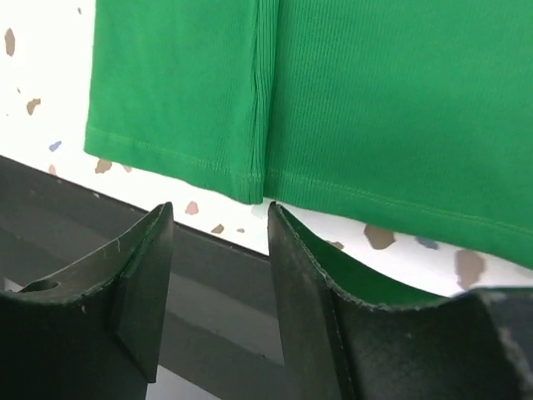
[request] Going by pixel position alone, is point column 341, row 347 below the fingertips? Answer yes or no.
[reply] Yes.
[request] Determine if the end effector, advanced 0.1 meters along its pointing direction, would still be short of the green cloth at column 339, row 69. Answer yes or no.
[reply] no
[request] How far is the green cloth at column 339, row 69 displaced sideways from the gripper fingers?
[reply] Roughly 53 millimeters to the right.
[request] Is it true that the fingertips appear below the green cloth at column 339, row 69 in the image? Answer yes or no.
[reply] Yes.
